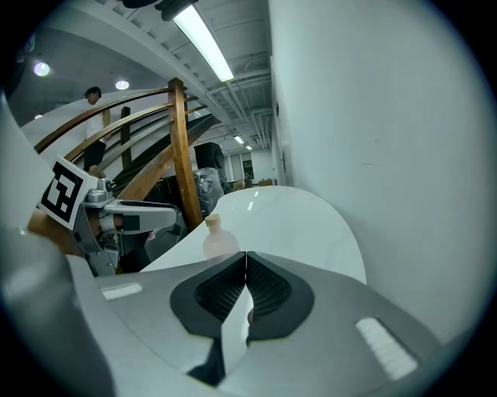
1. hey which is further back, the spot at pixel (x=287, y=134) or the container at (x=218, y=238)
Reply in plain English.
I'd go with the spot at pixel (x=287, y=134).
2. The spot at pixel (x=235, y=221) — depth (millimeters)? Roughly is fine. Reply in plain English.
It's roughly 437 millimetres from the lens.
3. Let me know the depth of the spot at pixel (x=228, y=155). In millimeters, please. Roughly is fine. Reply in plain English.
3857 millimetres.
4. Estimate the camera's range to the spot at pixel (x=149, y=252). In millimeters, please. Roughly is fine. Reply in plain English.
730 millimetres, roughly.
